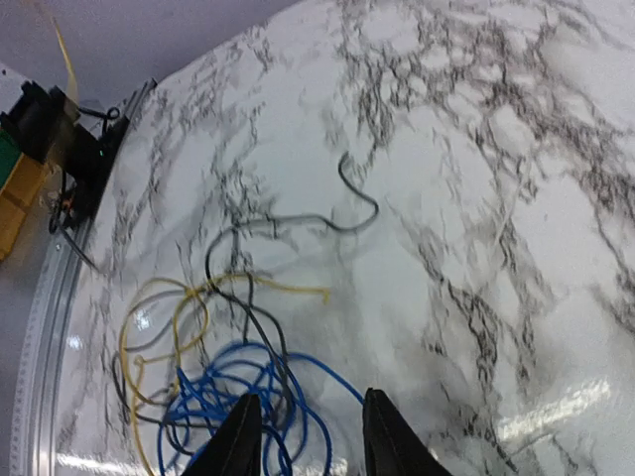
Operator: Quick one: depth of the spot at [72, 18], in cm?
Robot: 40.3 cm.
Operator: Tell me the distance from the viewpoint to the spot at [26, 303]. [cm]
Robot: 33.7 cm.
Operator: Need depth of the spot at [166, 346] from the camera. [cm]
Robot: 18.8 cm.
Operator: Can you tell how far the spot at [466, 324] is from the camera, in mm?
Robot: 123 mm.
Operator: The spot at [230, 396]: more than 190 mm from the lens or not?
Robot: No.
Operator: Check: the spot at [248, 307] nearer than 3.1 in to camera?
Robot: No.
